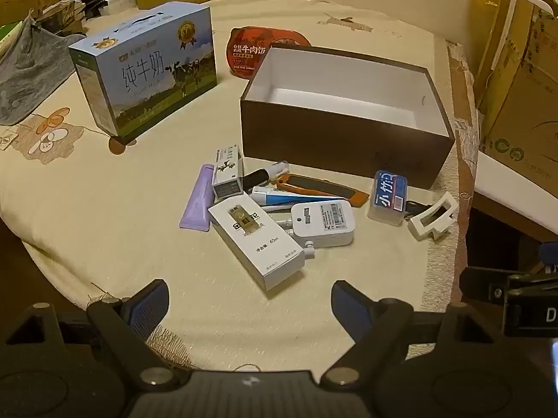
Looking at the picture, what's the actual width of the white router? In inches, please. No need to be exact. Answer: Maybe 3 inches.
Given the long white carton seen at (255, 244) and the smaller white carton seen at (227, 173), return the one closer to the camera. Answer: Closer: the long white carton
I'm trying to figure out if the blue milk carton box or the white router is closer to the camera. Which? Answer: The white router is nearer.
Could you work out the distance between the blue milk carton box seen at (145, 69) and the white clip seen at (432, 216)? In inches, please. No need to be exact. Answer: The distance is about 22 inches.
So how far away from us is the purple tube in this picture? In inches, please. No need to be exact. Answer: 19 inches from the camera.
